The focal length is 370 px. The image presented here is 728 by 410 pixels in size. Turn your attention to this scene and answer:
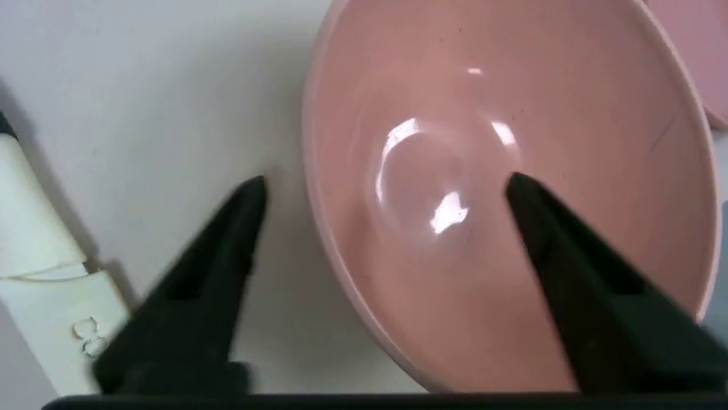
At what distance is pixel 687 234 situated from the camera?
0.14m

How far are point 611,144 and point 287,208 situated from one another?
0.15 m

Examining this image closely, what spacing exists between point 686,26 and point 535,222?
30.4 centimetres

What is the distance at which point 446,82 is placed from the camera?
16.7 cm

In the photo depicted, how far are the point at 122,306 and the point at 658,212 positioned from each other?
216 millimetres

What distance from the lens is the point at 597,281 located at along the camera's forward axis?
3.38 inches

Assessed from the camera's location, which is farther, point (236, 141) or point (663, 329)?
point (236, 141)

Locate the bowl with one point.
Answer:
(501, 171)

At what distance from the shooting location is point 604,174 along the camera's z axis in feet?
0.54

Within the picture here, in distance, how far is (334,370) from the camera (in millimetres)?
163

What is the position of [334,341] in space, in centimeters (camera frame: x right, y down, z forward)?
(-1.2, 5.8, 16.5)

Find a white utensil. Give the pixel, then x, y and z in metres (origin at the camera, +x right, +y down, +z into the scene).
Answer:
(46, 262), at (-0.110, 0.018, 0.128)

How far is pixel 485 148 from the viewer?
0.18 meters

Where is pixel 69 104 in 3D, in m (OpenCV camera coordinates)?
(-0.116, -0.042, 0.146)

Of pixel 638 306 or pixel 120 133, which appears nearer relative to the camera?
pixel 638 306

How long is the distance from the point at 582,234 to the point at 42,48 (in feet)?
0.67

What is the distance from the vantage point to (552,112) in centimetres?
16.9

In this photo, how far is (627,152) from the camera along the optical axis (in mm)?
158
